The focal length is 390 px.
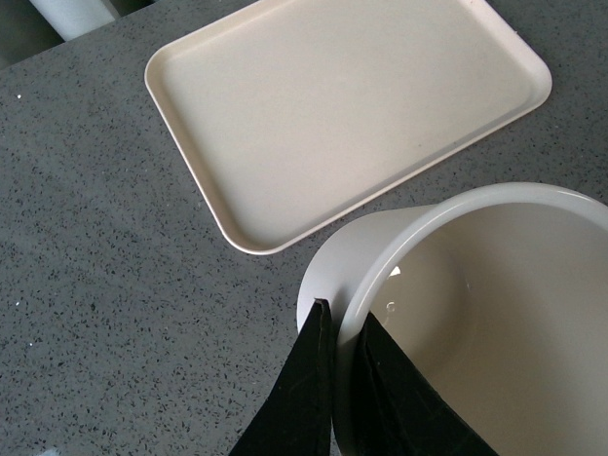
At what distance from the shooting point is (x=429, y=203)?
0.30m

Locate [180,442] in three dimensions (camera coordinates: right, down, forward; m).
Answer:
(-0.080, 0.139, 0.247)

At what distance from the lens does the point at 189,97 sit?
0.34m

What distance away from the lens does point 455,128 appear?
32.2 cm

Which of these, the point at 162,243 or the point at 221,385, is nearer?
the point at 221,385

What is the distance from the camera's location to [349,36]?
361mm

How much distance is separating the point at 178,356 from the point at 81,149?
7.74 inches

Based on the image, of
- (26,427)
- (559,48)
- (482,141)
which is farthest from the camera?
(559,48)

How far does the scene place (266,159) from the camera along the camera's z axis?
12.56 inches

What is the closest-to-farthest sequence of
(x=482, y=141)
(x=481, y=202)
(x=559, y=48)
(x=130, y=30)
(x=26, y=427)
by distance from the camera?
1. (x=481, y=202)
2. (x=26, y=427)
3. (x=482, y=141)
4. (x=559, y=48)
5. (x=130, y=30)

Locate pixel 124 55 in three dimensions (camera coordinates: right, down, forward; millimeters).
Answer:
(-170, -163, 364)

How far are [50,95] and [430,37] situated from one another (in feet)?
1.15

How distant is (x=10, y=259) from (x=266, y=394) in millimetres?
222

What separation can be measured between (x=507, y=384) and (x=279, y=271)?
0.572 ft

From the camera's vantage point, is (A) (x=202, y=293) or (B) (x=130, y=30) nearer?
(A) (x=202, y=293)

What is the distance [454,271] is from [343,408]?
4.04 inches

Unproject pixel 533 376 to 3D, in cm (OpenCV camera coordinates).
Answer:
(7.8, 5.1, 13.2)

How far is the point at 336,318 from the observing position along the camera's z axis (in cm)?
8.9

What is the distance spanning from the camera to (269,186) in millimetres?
310

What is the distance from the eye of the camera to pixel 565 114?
32.2 centimetres

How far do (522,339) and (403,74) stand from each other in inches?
10.63

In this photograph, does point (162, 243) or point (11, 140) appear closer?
point (162, 243)

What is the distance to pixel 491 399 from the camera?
0.457 ft
